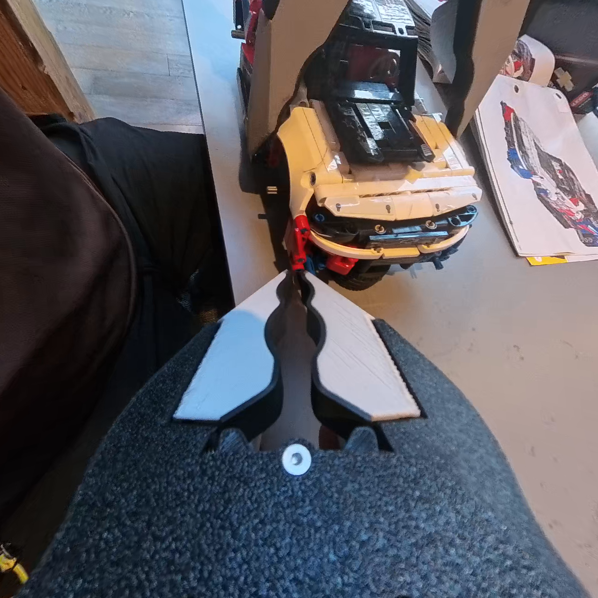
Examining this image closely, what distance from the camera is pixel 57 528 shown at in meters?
0.177

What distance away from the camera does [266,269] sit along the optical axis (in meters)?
0.178

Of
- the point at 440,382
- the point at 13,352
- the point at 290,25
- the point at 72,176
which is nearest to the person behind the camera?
the point at 440,382

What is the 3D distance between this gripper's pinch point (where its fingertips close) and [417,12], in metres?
0.422

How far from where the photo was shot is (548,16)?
1.187ft

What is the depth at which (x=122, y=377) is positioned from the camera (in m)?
0.215

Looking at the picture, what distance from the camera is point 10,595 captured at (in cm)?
16.7

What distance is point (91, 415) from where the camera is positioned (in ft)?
0.657

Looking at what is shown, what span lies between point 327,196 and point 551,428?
0.230m

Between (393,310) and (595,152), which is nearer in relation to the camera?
(393,310)

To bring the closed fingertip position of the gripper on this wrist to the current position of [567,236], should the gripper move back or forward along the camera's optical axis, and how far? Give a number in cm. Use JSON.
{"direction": "forward", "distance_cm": 11.0}

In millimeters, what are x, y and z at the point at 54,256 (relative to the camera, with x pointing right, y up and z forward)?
(-163, 28, 168)

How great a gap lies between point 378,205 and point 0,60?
1.048 metres

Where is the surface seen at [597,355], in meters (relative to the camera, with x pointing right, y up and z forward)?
(0.257, -0.049, 0.216)

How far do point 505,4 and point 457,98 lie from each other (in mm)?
40

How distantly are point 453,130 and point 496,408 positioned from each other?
0.640 ft

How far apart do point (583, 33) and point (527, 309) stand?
1.365 ft

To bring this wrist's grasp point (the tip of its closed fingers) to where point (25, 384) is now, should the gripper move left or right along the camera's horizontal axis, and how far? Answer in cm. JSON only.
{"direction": "left", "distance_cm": 16.7}

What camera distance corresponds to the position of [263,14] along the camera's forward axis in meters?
0.106

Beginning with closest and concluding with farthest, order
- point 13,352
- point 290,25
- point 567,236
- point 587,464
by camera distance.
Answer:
1. point 290,25
2. point 13,352
3. point 587,464
4. point 567,236

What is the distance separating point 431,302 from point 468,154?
8.01 inches

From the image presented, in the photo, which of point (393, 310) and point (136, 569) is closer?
point (136, 569)

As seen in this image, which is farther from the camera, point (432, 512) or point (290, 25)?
point (290, 25)

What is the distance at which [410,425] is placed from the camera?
62 millimetres

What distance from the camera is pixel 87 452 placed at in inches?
7.52

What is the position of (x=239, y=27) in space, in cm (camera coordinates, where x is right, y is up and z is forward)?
(-5.4, 24.5, 22.6)

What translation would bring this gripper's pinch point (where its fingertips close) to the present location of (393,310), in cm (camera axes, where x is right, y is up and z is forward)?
(7.2, -2.3, 3.7)
